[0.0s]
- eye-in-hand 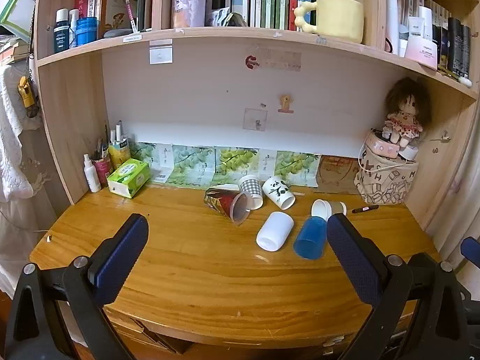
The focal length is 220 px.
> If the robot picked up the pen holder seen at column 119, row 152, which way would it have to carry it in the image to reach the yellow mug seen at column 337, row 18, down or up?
up
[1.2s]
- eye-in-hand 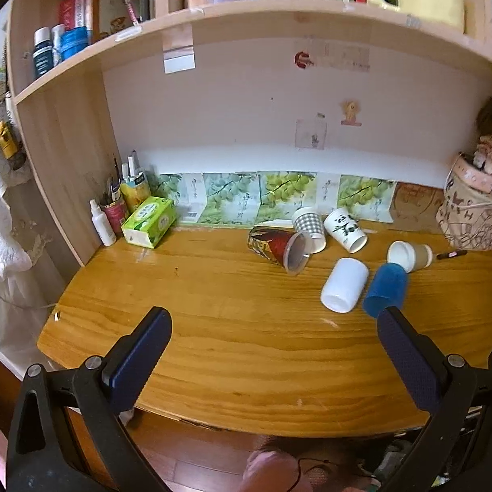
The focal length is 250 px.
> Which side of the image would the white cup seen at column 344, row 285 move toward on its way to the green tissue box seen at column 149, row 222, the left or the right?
left
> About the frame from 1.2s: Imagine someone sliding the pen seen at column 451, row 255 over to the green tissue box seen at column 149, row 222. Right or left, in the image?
left
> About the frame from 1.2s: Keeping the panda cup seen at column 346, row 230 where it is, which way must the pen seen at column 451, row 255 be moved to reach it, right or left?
left
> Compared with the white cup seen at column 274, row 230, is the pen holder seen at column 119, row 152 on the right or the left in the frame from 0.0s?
left
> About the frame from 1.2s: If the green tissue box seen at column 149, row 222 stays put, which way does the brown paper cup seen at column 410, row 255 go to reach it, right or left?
left
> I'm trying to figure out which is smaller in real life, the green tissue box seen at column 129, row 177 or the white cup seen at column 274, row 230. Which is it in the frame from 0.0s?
the white cup
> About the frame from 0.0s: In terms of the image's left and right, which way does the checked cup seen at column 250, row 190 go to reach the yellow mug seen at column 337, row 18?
right
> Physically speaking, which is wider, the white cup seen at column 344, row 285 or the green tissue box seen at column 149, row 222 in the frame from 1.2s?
the green tissue box
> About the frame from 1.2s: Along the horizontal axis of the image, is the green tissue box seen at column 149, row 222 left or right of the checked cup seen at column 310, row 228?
left
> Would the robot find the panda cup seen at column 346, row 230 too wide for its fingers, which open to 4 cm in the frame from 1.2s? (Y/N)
Y
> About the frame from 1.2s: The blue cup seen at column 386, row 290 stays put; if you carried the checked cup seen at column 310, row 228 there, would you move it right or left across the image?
right
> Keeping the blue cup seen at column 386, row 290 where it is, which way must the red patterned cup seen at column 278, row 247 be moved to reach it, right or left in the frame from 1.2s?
right
